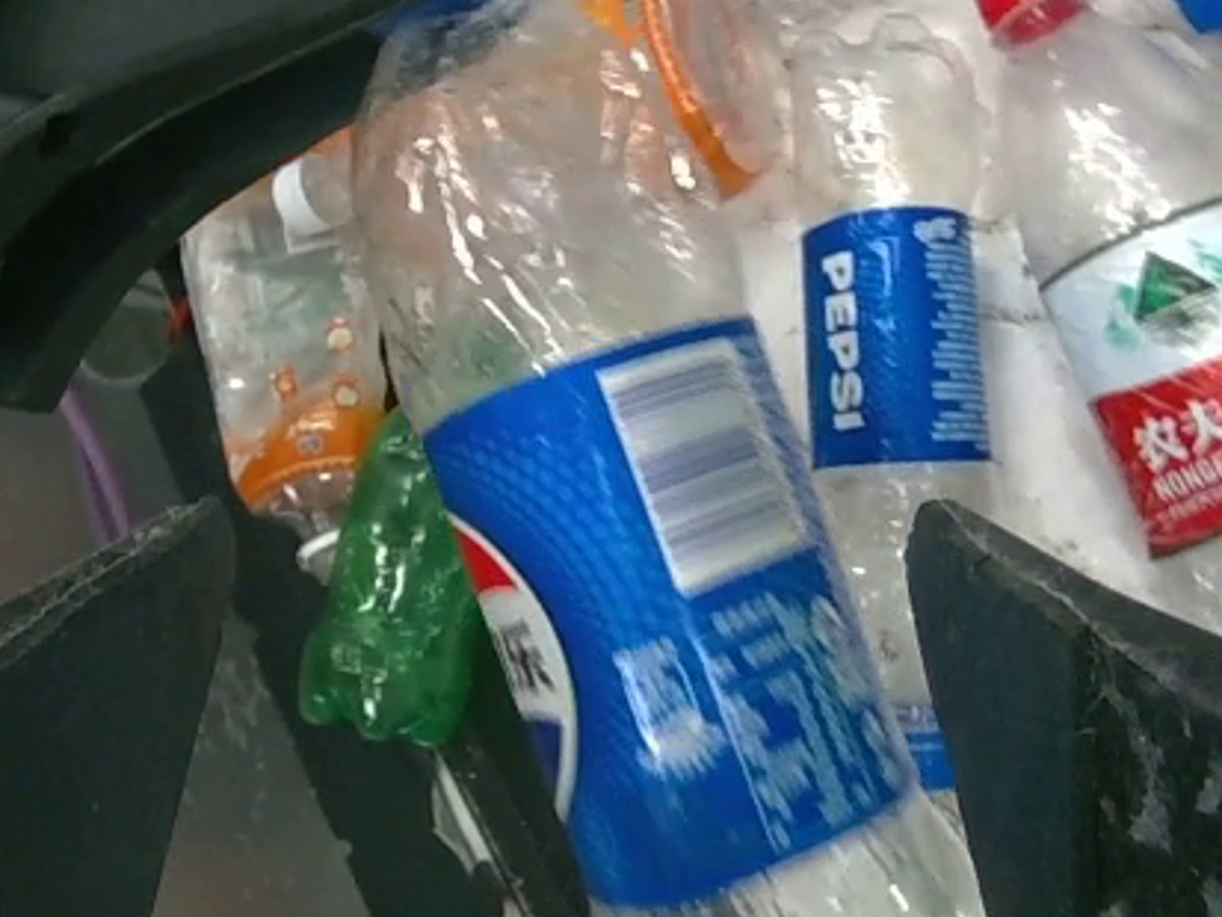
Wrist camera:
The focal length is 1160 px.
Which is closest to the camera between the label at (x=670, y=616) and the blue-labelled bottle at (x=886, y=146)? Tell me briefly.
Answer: the label
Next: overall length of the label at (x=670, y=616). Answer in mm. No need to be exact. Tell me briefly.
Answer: Around 73mm, longest side.
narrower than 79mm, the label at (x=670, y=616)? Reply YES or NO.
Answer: YES.
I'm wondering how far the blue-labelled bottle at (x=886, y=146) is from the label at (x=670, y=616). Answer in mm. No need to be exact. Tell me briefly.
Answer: That's roughly 233mm.
